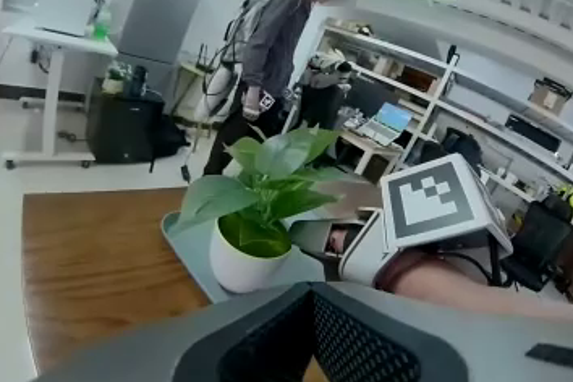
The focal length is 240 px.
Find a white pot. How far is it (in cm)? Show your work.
Position in the image: (240, 272)
Endpoints: (210, 251), (273, 275)
Size in pixels = √((273 − 210)² + (275 − 251)²) = 67 px
Physical size ≈ 7.6 cm
Depth = focal length × physical size ÷ size in pixels = 240 × 7.6 ÷ 67 = 27.2 cm
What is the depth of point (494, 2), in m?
2.294
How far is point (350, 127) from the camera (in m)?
2.323
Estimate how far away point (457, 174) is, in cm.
15.7
